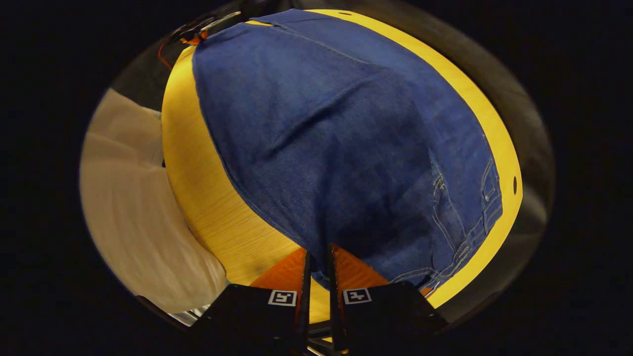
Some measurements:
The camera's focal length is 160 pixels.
point (412,179) distance from lens: 0.121 m
the tabletop at (207,198) camera distance: 0.115 m
point-to-point distance the jeans at (336,138)–the tabletop at (207,198): 0.125 m
dist point (253,201) to point (302,209): 0.040 m
depth to point (222,165): 0.115 m
